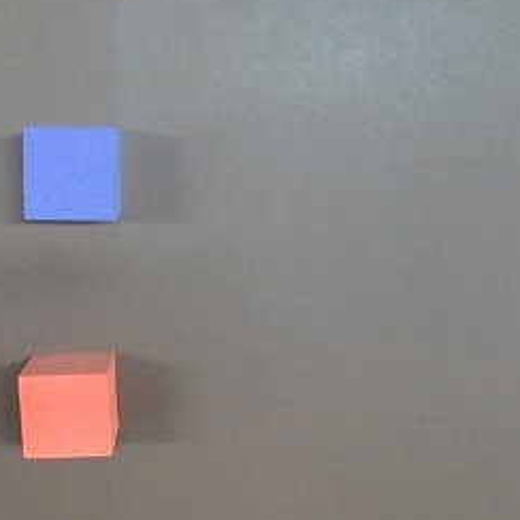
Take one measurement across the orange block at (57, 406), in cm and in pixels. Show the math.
Physical size ≈ 6.8 cm
Endpoints: (20, 408), (118, 404)
Size in pixels = √((118 − 20)² + (408 − 404)²) = 98 px
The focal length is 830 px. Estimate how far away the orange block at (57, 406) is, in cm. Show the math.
Distance from the camera = focal length × physical size ÷ size in pixels = 830 × 6.8 ÷ 98 = 57.6 cm
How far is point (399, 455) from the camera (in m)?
0.64
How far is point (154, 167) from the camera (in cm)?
59.0
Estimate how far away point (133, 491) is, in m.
0.64
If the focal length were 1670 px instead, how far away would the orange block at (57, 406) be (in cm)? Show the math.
Distance from the camera = focal length × physical size ÷ size in pixels = 1670 × 6.8 ÷ 98 = 115.9 cm
